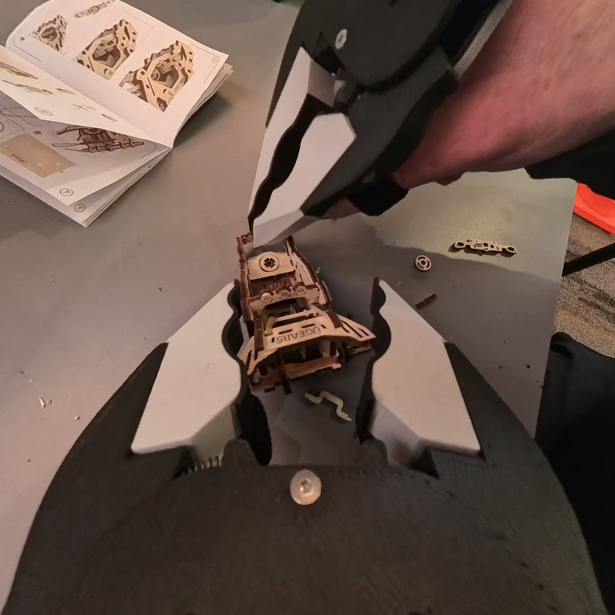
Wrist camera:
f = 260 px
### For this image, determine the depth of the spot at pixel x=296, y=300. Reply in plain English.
Looks like 14.7 cm.

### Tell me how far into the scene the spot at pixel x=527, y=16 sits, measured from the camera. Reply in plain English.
The camera is 8.7 cm from the spot at pixel x=527, y=16.

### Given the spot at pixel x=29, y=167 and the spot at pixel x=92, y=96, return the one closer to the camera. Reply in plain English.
That's the spot at pixel x=29, y=167.

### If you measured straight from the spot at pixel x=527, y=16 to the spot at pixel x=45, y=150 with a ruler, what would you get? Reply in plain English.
I get 26.5 cm.

